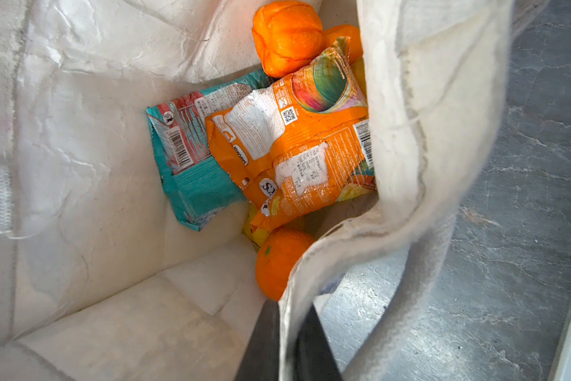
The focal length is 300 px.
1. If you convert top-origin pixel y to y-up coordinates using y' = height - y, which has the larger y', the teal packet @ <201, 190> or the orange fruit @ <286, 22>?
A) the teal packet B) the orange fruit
B) the orange fruit
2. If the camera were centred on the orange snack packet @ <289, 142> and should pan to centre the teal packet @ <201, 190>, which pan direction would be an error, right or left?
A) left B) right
B) right
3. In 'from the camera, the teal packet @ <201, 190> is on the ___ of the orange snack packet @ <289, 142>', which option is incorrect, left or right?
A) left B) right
B) right
